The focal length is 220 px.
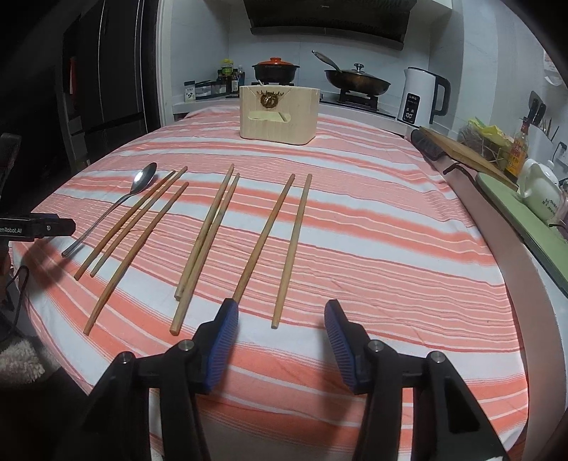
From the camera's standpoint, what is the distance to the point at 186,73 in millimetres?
772

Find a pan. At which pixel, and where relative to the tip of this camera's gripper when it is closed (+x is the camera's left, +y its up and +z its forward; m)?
(356, 83), offset (-0.331, 0.739, 0.579)

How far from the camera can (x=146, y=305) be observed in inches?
5.38

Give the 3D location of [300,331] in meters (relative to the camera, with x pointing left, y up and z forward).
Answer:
(-0.013, -0.056, 0.134)

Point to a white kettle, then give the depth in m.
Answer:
(422, 95), 0.514 m

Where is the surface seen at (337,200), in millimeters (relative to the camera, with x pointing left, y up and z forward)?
(-70, 56, 259)

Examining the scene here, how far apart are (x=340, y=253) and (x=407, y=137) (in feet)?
2.291

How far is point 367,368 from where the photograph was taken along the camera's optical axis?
6.6 cm

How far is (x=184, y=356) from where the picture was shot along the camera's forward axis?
6.8 cm

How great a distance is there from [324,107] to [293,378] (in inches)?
32.42

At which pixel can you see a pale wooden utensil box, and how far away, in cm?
(279, 113), 38.9 cm

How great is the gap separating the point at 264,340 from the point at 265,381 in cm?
2.7

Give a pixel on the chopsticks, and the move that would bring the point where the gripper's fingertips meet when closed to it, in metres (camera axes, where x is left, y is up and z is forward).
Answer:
(212,232), offset (0.066, 0.049, 0.072)

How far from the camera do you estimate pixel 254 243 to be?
0.195m

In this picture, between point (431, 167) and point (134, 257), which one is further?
point (431, 167)

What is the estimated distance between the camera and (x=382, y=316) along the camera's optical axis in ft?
0.463

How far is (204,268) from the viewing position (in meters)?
0.170

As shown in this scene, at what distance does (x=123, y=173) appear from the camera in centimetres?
32.6

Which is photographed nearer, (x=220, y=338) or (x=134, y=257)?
(x=220, y=338)

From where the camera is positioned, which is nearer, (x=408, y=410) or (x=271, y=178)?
(x=408, y=410)

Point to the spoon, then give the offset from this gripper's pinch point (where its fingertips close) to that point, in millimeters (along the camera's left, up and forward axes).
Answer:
[142, 179], offset (208, 135, 139)

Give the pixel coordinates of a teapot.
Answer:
(541, 193)

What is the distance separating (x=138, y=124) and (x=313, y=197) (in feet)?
3.716
